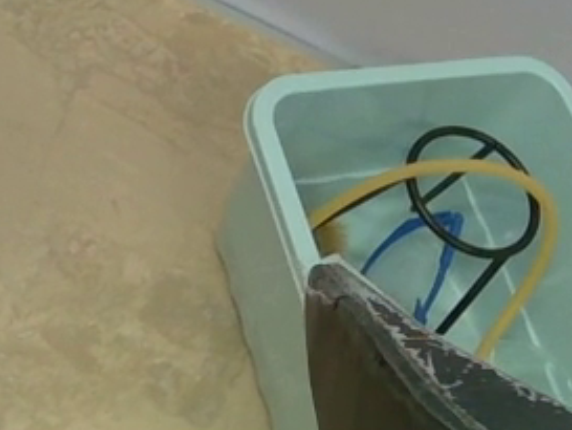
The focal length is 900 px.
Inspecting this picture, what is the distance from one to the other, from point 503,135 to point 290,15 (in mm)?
197

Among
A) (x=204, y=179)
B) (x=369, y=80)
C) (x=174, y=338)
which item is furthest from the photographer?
(x=204, y=179)

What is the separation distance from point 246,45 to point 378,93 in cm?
18.9

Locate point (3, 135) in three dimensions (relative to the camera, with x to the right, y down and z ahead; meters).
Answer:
(-0.184, -0.051, 0.564)

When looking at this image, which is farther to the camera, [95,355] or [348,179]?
[348,179]

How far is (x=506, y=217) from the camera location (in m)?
0.598

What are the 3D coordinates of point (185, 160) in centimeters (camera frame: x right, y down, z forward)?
(-7.0, -3.7, 60.9)

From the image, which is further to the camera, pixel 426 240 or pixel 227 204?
pixel 426 240

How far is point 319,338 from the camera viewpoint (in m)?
0.138

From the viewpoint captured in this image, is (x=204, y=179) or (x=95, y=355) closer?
(x=95, y=355)

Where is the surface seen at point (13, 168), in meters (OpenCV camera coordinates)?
(-0.174, -0.029, 0.557)

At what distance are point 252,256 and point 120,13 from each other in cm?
23.2

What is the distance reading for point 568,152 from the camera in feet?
1.814

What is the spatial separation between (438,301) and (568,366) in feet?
0.273

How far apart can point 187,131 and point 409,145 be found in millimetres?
152

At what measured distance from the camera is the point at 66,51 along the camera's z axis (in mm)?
611

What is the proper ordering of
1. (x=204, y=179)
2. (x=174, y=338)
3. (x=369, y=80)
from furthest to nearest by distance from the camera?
(x=204, y=179), (x=174, y=338), (x=369, y=80)

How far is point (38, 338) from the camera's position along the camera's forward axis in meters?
0.519

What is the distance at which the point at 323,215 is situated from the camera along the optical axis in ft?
1.726

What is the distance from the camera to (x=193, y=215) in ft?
1.947

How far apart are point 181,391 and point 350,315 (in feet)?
1.419

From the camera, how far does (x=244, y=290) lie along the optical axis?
1.810 feet

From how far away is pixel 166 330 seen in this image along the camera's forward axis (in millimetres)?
551
